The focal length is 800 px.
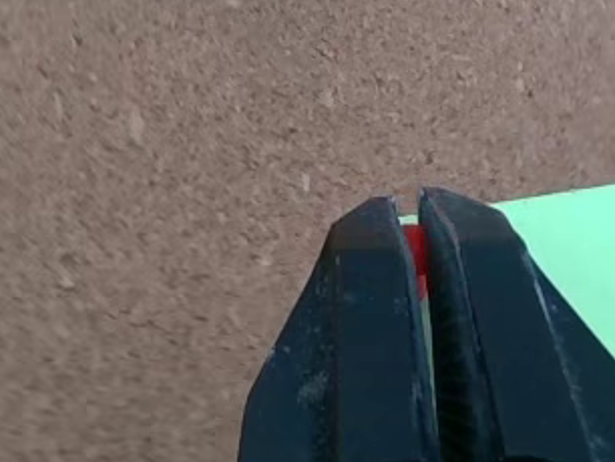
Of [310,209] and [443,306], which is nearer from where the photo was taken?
[443,306]

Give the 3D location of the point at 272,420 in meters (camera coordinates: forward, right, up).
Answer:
(0.067, -0.003, -0.015)

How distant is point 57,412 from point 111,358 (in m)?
0.014

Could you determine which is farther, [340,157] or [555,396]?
[340,157]

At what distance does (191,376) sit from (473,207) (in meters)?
0.087

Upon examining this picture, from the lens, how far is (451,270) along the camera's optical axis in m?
0.081

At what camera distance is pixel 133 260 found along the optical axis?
166 millimetres

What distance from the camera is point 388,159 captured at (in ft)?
0.649

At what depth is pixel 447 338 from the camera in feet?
0.254

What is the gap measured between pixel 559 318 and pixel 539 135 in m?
0.155

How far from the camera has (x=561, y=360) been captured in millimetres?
69

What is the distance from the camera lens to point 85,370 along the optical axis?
154mm

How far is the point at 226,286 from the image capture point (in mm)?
171

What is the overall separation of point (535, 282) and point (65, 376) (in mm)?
104

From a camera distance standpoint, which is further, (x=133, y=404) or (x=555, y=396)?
(x=133, y=404)

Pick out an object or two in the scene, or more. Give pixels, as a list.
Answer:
- red pushpin (415, 246)

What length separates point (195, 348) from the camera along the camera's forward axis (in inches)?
6.42

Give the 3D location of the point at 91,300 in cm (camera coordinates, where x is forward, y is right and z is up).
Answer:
(15.9, -4.2, -1.3)
